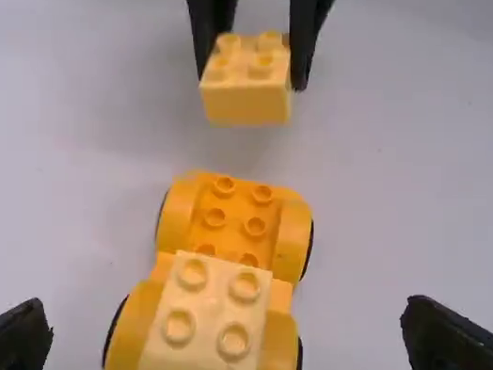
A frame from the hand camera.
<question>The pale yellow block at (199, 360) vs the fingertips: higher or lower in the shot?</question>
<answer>lower</answer>
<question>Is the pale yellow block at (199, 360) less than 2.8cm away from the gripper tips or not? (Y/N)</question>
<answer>Y</answer>
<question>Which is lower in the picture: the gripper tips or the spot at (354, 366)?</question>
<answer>the spot at (354, 366)</answer>
